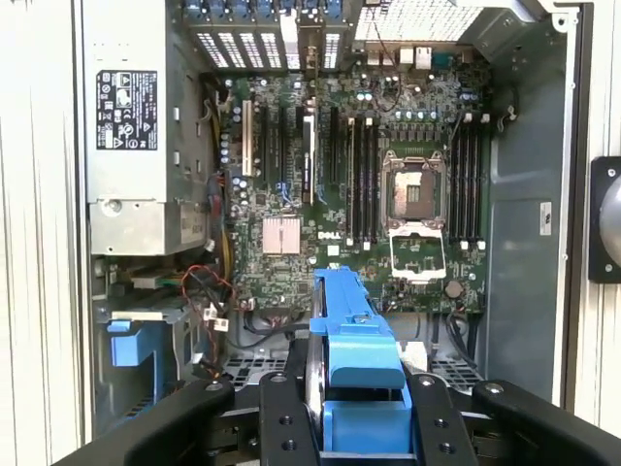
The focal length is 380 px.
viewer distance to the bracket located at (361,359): 92 mm.
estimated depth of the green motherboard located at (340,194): 456 mm.
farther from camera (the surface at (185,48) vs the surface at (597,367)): The surface at (597,367).
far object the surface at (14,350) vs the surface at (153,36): The surface at (14,350).
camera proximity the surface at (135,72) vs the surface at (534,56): The surface at (135,72).
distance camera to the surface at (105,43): 303 mm.
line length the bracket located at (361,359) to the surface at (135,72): 310 mm.
